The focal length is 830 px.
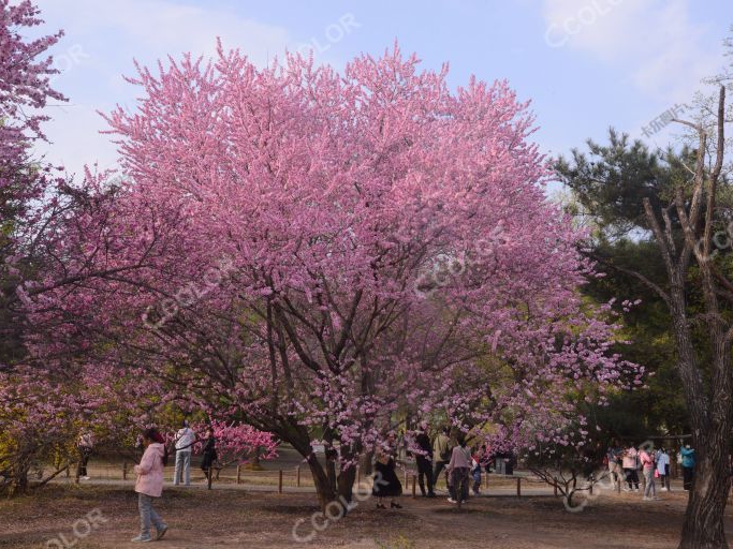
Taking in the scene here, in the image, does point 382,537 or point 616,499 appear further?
point 616,499

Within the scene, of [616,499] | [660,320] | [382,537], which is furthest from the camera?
[616,499]

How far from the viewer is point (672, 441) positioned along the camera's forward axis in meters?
27.7

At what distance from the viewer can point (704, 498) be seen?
12996 millimetres

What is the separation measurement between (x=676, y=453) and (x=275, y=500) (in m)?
20.4

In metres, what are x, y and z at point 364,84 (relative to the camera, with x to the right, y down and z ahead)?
(-0.04, -3.65, 15.88)

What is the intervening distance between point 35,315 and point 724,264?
14.5 meters

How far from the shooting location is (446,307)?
15.3m

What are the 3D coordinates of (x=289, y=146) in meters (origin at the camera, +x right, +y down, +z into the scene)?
(-1.27, -2.11, 13.63)

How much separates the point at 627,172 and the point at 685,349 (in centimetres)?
893

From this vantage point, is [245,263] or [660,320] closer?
[245,263]

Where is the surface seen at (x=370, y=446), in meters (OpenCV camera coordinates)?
(0.07, 2.80, 13.49)

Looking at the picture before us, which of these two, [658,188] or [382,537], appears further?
[658,188]

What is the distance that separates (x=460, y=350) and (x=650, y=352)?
590 cm

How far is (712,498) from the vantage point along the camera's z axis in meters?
13.0

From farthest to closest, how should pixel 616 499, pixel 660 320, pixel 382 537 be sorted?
pixel 616 499 > pixel 660 320 > pixel 382 537

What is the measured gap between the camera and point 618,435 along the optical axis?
52.4 feet

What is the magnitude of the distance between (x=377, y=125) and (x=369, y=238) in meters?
2.63

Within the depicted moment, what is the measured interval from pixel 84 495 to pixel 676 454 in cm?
2527

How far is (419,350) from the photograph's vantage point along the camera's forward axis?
621 inches

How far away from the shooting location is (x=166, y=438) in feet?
63.0

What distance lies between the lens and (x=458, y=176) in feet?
45.0

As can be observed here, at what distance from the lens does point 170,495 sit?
63.1 ft
